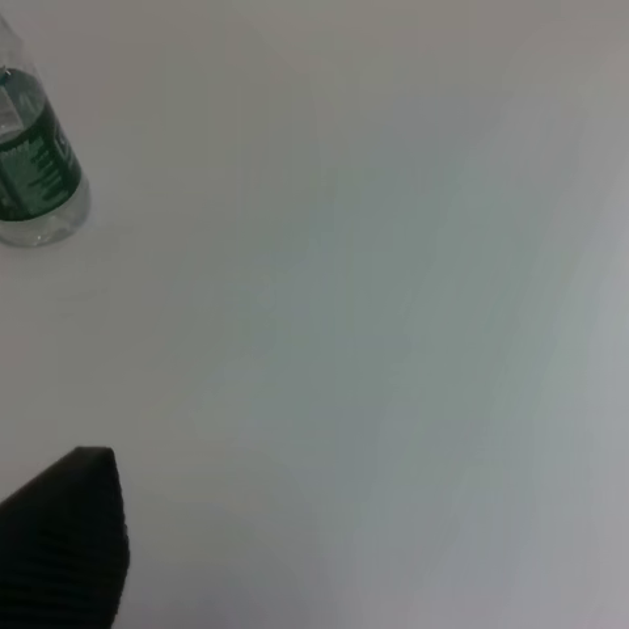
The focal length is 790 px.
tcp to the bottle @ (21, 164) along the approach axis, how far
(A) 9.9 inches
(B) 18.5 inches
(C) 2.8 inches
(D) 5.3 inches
(A)
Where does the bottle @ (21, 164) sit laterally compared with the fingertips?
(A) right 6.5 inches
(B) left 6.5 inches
(B)
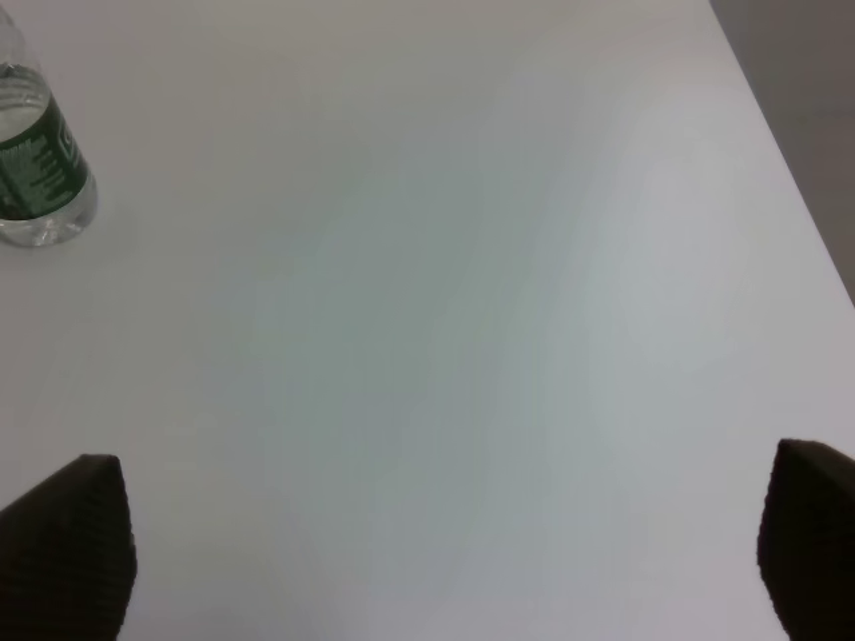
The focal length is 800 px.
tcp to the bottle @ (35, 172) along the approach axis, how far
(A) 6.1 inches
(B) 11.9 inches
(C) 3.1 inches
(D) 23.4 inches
(B)
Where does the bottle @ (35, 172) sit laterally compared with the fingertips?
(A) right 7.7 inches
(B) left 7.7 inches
(B)
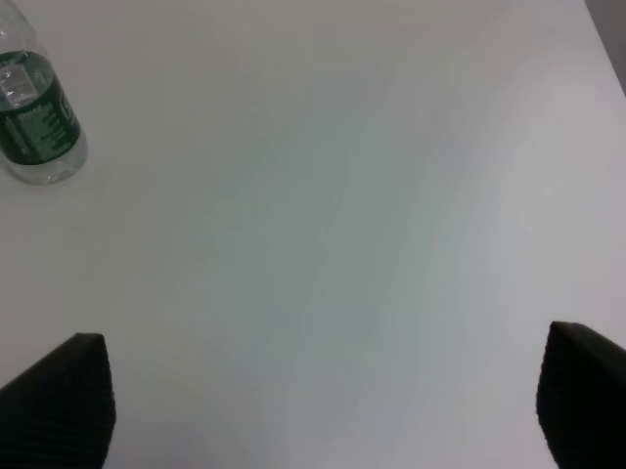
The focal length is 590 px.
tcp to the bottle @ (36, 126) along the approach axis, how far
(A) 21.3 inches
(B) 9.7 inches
(B)
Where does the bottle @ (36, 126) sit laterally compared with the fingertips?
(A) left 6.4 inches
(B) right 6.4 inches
(A)
